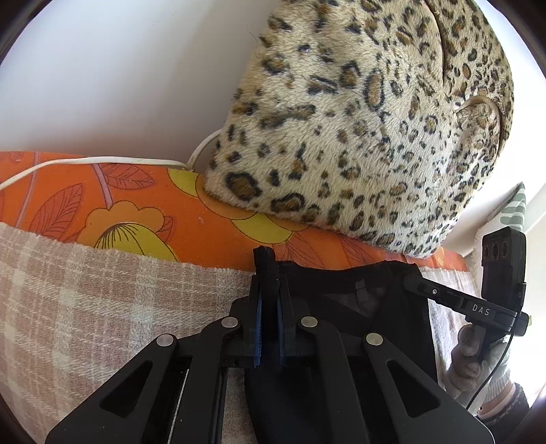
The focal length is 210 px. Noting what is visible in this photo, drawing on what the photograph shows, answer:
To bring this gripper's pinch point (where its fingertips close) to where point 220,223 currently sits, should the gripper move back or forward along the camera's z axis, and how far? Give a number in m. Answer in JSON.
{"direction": "forward", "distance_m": 0.030}

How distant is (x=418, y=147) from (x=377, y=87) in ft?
0.277

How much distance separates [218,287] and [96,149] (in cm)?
24.3

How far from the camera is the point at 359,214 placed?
191 mm

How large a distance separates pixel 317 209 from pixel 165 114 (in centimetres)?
19.1

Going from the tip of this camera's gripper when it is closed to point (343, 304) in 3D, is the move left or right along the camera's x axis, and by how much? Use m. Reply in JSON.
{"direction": "right", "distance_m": 0.062}

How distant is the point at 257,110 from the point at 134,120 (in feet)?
0.534

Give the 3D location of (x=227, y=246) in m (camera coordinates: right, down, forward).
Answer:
(-0.030, 0.014, 0.151)

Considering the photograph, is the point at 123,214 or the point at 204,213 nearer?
the point at 123,214

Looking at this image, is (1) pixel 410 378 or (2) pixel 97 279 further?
(2) pixel 97 279

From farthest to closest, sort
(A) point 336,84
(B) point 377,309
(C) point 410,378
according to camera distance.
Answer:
(B) point 377,309 > (A) point 336,84 > (C) point 410,378

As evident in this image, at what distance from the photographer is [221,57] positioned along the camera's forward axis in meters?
0.152

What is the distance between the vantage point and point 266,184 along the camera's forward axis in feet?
0.519

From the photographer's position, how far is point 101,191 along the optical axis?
0.414 feet

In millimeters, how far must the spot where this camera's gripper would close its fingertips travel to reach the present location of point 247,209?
69

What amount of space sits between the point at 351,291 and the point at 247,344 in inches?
5.19

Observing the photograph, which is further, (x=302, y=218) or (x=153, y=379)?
(x=302, y=218)

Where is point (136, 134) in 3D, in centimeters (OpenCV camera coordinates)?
(-15.5, -10.9, 19.6)

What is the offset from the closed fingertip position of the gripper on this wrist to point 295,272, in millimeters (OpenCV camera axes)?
(21, 1, 30)

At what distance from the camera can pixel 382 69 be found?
0.368ft

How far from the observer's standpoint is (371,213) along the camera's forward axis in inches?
7.66

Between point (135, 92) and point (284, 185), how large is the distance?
7.63 inches

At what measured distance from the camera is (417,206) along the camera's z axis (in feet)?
0.688

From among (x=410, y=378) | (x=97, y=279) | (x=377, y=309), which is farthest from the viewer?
(x=377, y=309)

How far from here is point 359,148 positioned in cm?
15.6

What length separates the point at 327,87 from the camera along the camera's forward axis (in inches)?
4.93

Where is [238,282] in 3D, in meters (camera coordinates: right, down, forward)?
(-0.020, 0.037, 0.137)
